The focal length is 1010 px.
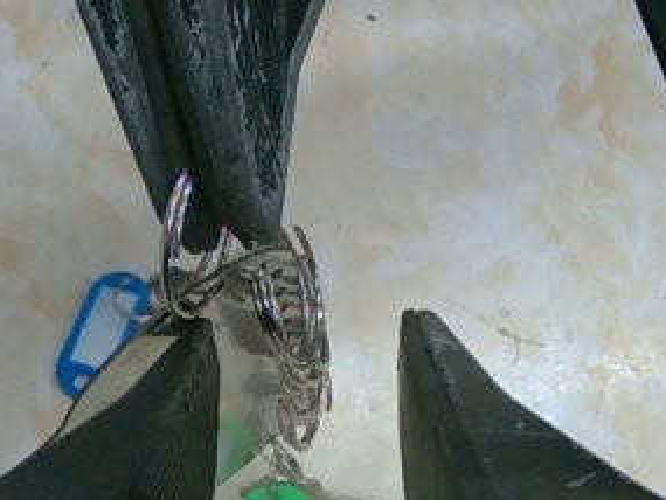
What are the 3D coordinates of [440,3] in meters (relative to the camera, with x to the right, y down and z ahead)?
(0.047, -0.109, 0.442)

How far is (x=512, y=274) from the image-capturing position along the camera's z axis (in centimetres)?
38.2

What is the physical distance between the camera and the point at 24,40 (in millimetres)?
419

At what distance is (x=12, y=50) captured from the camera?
0.416 meters

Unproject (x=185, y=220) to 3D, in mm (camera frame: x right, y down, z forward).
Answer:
(-19, -4, 127)

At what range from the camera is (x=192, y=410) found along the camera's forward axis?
0.109 meters

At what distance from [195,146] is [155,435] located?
0.041m

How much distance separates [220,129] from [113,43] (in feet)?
0.055

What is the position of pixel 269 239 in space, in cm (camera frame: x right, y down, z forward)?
(-0.8, -0.1, 13.0)

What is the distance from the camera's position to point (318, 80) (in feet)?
1.374

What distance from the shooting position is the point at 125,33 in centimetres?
12.0

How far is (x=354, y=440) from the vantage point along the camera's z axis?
1.145ft

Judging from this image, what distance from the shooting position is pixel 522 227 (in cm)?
39.1

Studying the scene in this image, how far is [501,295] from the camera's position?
0.378 metres
